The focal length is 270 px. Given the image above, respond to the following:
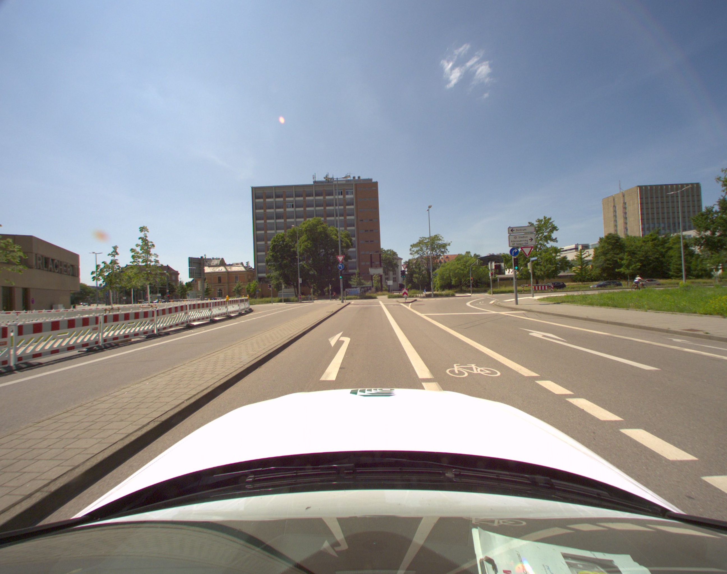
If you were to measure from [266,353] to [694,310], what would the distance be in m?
14.9

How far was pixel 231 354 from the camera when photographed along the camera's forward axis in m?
6.00

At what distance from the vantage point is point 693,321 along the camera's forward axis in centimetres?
889

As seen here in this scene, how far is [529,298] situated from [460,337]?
60.9 feet

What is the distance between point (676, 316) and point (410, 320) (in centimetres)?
962

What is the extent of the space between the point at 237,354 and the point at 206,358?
1.88ft

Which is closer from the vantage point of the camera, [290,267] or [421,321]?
[421,321]

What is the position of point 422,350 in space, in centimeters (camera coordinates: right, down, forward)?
(131, 155, 658)

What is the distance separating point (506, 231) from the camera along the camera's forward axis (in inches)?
714

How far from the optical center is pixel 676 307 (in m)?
10.7

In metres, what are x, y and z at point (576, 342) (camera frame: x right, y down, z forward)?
(5.34, 1.46, 6.97)

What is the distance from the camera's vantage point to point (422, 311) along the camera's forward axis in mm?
16993

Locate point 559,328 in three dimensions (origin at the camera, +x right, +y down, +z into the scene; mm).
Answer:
(6551, 1465, 9327)

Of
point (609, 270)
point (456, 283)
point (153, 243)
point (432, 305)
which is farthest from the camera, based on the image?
point (609, 270)

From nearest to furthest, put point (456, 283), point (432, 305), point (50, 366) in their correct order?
1. point (50, 366)
2. point (432, 305)
3. point (456, 283)

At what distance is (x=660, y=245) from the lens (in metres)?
65.2

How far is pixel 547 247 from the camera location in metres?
57.6

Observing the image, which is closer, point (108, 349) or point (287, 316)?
point (108, 349)

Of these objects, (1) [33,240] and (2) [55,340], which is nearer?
(2) [55,340]

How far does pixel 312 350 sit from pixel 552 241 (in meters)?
64.8

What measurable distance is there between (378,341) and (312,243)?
58893 millimetres

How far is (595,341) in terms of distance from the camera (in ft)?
23.1

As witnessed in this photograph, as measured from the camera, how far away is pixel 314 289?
64323 mm
